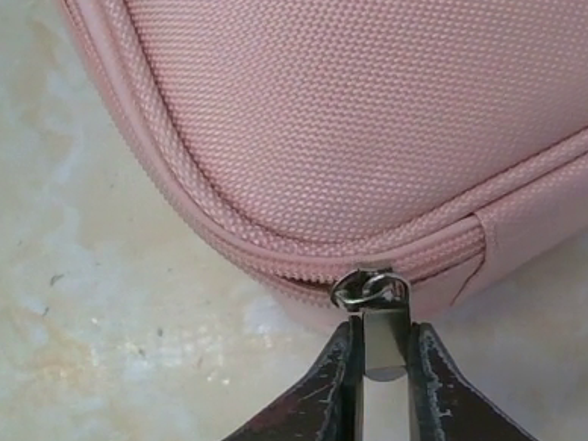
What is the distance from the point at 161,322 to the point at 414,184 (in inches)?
5.01

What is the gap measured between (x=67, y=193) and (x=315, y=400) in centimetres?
17.1

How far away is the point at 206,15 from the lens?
0.448 ft

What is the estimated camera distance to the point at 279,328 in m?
0.22

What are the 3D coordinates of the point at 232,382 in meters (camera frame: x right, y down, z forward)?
(-0.019, 0.053, 0.220)

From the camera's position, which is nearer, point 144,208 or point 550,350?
point 550,350

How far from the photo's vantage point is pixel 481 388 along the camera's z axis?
0.21 metres

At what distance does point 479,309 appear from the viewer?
21.4cm

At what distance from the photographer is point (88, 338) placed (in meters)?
0.23

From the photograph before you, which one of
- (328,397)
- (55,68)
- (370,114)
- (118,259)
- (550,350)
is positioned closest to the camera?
(328,397)

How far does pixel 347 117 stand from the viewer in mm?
129

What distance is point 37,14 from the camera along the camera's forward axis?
26.2 centimetres

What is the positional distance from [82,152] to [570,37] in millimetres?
176

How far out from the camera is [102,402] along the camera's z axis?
8.85 inches

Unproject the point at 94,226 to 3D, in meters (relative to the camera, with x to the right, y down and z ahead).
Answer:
(-0.067, 0.002, 0.239)

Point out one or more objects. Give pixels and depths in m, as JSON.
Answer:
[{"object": "medicine kit", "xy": [522, 49], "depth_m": 0.126}]

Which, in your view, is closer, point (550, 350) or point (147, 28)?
point (147, 28)
